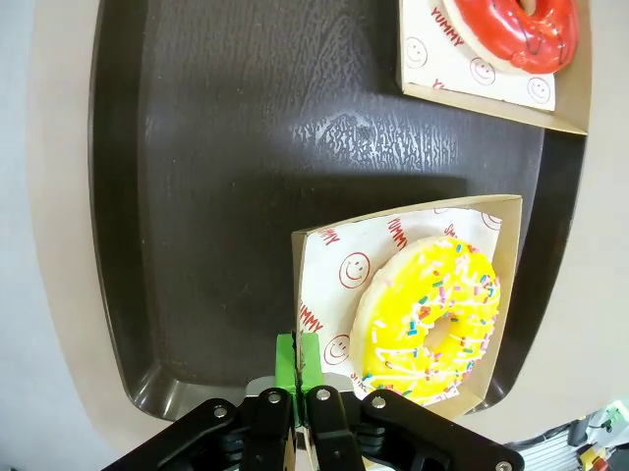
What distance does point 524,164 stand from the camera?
0.667 ft

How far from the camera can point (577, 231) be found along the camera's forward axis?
0.763ft

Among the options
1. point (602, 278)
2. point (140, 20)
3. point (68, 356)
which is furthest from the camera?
point (602, 278)

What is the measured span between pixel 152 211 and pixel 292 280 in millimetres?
94

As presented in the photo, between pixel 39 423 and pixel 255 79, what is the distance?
379 mm

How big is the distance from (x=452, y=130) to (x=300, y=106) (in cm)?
9.1

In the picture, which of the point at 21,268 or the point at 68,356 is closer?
the point at 21,268

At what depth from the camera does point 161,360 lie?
231 mm

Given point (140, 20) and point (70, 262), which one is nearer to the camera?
point (140, 20)

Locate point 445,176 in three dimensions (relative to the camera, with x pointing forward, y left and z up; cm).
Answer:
(20.2, -8.3, 4.0)

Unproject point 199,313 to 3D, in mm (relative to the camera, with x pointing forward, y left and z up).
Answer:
(219, 70, -46)

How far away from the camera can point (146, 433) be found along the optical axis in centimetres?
25.7

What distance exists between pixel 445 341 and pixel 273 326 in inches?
4.27

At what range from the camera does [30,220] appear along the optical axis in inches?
7.49

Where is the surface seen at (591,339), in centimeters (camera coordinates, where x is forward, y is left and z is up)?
(27.8, -29.6, -10.1)

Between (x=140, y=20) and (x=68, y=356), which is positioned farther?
(x=68, y=356)

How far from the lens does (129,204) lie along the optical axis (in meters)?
0.189

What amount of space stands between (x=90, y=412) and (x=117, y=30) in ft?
0.968

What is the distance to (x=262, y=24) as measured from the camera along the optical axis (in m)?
0.167

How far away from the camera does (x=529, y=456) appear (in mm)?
584

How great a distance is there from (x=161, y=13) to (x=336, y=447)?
21.4 cm

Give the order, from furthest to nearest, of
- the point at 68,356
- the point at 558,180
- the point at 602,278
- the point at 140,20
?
the point at 602,278 > the point at 68,356 > the point at 558,180 > the point at 140,20

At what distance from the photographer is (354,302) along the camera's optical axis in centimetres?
16.4
